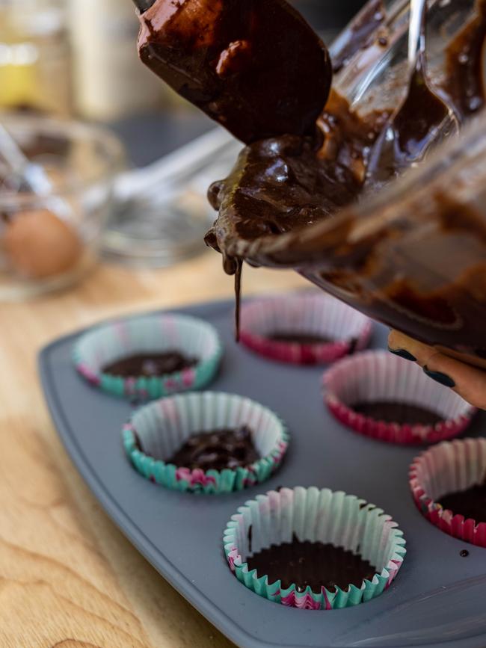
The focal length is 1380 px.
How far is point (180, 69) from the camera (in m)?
0.489
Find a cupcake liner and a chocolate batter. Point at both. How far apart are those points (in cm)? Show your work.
Cupcake liner: at (315, 527), depth ~ 53.6 cm
Chocolate batter: at (312, 565), depth ~ 52.0 cm
Offset in the image plane ~ 1.2 cm
Depth offset = 53.6 - 52.0 = 1.6 cm
Total distance = sqrt(offset in the image plane**2 + depth offset**2) = sqrt(1.2**2 + 1.6**2) = 2.0 cm
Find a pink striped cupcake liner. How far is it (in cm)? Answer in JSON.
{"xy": [392, 389], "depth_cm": 63.7}
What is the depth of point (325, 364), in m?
0.651
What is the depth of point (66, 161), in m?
0.837
